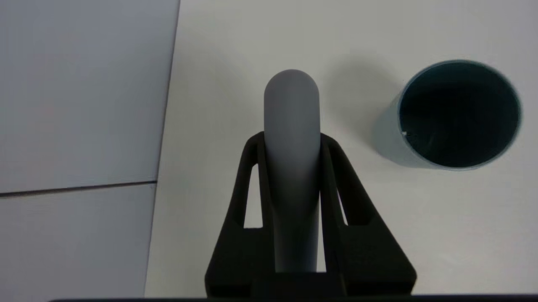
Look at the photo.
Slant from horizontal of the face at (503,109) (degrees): 83 degrees
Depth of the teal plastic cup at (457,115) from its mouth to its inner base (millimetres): 103 mm
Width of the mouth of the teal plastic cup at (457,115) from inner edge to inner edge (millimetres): 68 mm
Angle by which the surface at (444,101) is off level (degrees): 89 degrees
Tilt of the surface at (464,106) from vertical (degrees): 0 degrees
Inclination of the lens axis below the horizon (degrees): 77 degrees
